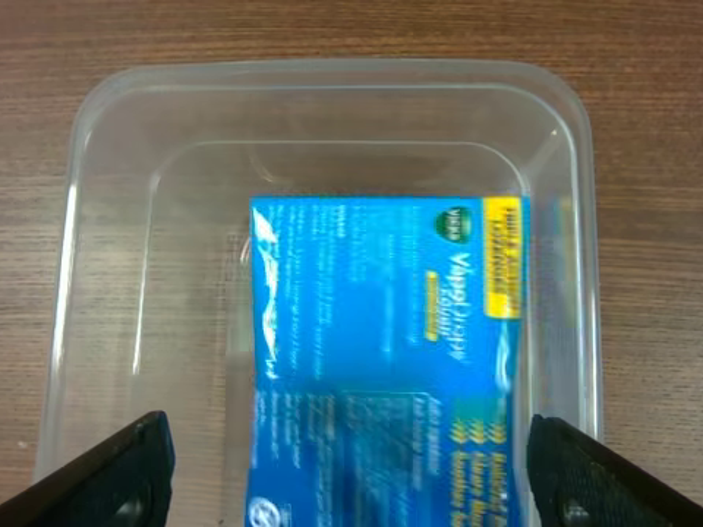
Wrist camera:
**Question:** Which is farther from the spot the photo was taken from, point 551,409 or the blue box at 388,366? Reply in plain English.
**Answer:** Of point 551,409 and the blue box at 388,366, the more distant from the viewpoint is point 551,409.

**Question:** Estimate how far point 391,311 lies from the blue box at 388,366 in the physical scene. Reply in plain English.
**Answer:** Taking depth into account, the blue box at 388,366 and point 391,311 are 0.6 in apart.

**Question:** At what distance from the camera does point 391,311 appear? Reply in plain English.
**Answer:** The depth of point 391,311 is 5.2 in.

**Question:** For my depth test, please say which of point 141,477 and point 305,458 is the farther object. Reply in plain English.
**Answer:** Of point 141,477 and point 305,458, the more distant from the viewpoint is point 305,458.

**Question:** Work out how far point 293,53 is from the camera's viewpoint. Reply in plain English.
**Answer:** From the lens, point 293,53 is about 9.0 in away.

